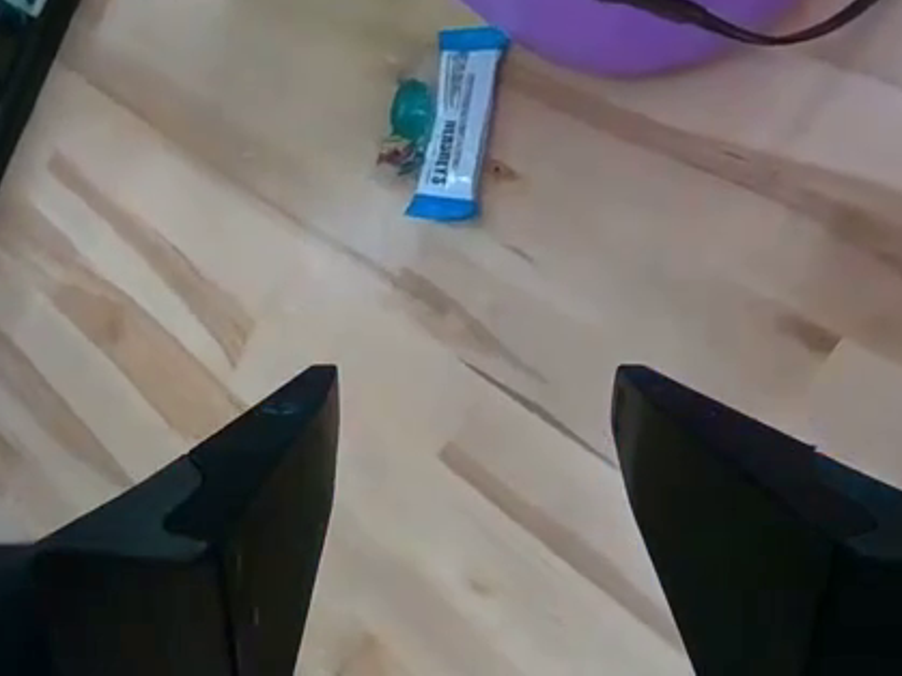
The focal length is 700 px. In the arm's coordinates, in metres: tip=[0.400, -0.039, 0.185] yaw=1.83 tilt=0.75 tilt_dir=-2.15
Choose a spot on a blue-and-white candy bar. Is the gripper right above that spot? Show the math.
Blue-and-white candy bar: at (457, 151)
Going straight down, the gripper lands at: (717, 403)
Offset right in the image ~ -0.101 m
Offset up in the image ~ 0.114 m
Image right, in the arm's axes = (cos(yaw), sin(yaw)) = (cos(1.83), sin(1.83)) = (-0.256, 0.967)
Image up, in the arm's axes = (-sin(yaw), cos(yaw)) = (-0.967, -0.256)
Move = offset right * image right + offset up * image up = -0.101 * (-0.256, 0.967) + 0.114 * (-0.967, -0.256) = (-0.084, -0.127) m
Goal = tip + move = (0.400, -0.039) + (-0.084, -0.127) = (0.316, -0.166) m
Distance to move = sqrt((-0.084)**2 + (-0.127)**2) = 0.152 m
Lined up (within 0.02 m)? 0.152 >= 0.02, so no
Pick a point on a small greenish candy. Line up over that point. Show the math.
Small greenish candy: at (414, 110)
Going straight down, the gripper lands at: (717, 403)
Offset right in the image ~ -0.126 m
Offset up in the image ~ 0.140 m
Image right, in the arm's axes = (cos(yaw), sin(yaw)) = (cos(1.83), sin(1.83)) = (-0.256, 0.967)
Image up, in the arm's axes = (-sin(yaw), cos(yaw)) = (-0.967, -0.256)
Move = offset right * image right + offset up * image up = -0.126 * (-0.256, 0.967) + 0.140 * (-0.967, -0.256) = (-0.103, -0.158) m
Goal = tip + move = (0.400, -0.039) + (-0.103, -0.158) = (0.297, -0.197) m
Distance to move = sqrt((-0.103)**2 + (-0.158)**2) = 0.189 m
Lined up before moving (within 0.02 m)? 0.189 >= 0.02, so no
